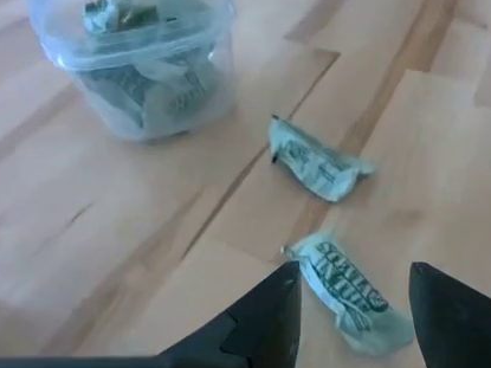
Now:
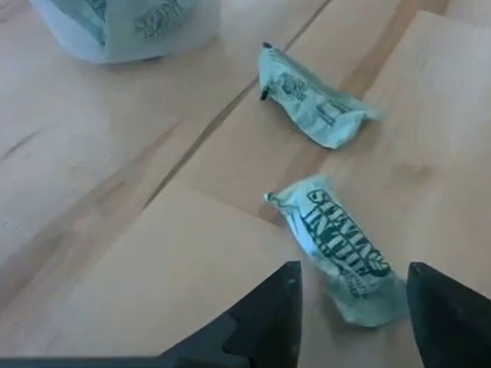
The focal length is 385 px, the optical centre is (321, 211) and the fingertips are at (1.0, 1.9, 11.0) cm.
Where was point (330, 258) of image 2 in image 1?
[337, 298]
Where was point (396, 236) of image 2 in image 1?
[392, 275]
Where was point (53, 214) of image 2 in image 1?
[108, 271]
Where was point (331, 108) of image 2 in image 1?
[331, 167]
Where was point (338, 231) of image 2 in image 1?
[343, 275]
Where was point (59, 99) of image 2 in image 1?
[107, 174]
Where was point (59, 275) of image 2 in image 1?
[116, 321]
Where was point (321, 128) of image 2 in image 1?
[323, 184]
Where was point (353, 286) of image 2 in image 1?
[357, 321]
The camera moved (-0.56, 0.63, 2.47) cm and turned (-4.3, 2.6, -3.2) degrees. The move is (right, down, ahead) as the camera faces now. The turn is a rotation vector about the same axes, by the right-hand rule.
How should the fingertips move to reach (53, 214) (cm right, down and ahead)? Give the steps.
In image 1: (108, 271)
Lens distortion: small
Corrected for the turn = (108, 271) rotated by (4.3, -2.6, 3.2) degrees = (84, 230)
Shift in x = 84 − 53 = 31 px
Pixels from centre = 84 − 321 = -237 px
Depth = (focal length × move right − pixels from centre × move ahead) / shift = (385 × (-0.56) − (-237) × 2.47) / 31 = (-215.6 − (-585.39)) / 31 = 369.79 / 31 = 11.9 cm
Right of the camera = (x − centre x) × depth / focal length = (53 − 321) × 11.9 / 385 = -8.3 cm
Down from the camera = (y − centre y) × depth / focal length = (214 − 211) × 11.9 / 385 = 0.1 cm
Offset = (right, down, depth) − fingertips = (-8.3, 0.1, 11.9) − (1.0, 1.9, 11.0) = (-9.3, -1.8, 0.9) cm
Between the fingers? no
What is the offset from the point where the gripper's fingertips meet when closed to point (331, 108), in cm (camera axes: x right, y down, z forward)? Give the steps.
In image 1: (331, 167)
Lens distortion: small
Corrected for the turn = (331, 167) rotated by (4.3, -2.6, 3.2) degrees = (317, 138)
Shift in y = 138 − 108 = 30 px
Pixels from centre = 138 − 211 = -73 px
Depth = (focal length × move down − pixels from centre × move ahead) / shift = (385 × 0.63 − (-73) × 2.47) / 30 = (242.55 − (-180.31)) / 30 = 422.86 / 30 = 14.1 cm
Right of the camera = (x − centre x) × depth / focal length = (331 − 321) × 14.1 / 385 = 0.4 cm
Down from the camera = (y − centre y) × depth / focal length = (108 − 211) × 14.1 / 385 = -3.8 cm
Offset = (right, down, depth) − fingertips = (0.4, -3.8, 14.1) − (1.0, 1.9, 11.0) = (-0.6, -5.7, 3.1) cm
Between the fingers? no
